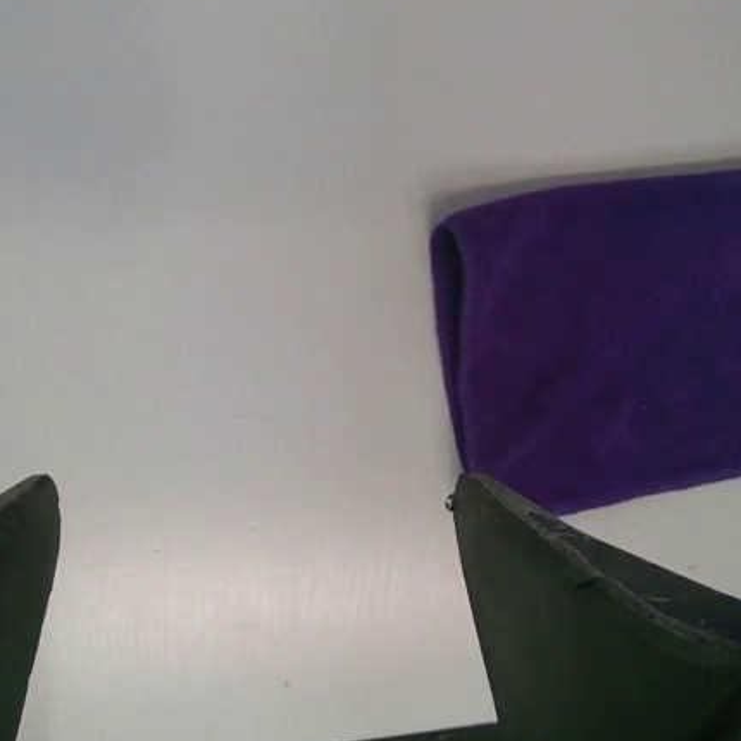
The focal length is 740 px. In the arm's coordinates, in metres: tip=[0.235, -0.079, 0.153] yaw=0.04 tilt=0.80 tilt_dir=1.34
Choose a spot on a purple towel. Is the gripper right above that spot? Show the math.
Purple towel: pixel (709, 328)
Spot straight below the gripper: (162, 404)
Offset right in the picture ≈ 0.254 m
Offset up in the picture ≈ 0.027 m
Picture right, in the arm's axes = (cos(yaw), sin(yaw)) = (cos(0.04), sin(0.04)) = (0.999, 0.040)
Picture up, in the arm's axes = (-sin(yaw), cos(yaw)) = (-0.040, 0.999)
Move = offset right × picture right + offset up × picture up = 0.254 × (0.999, 0.040) + 0.027 × (-0.040, 0.999) = (0.253, 0.037) m
Target = tip + move = (0.235, -0.079) + (0.253, 0.037) = (0.488, -0.042) m
Length of the move = √(0.253² + 0.037²) = 0.256 m
Lined up (within 0.02 m)? 0.256 ≥ 0.02, so no
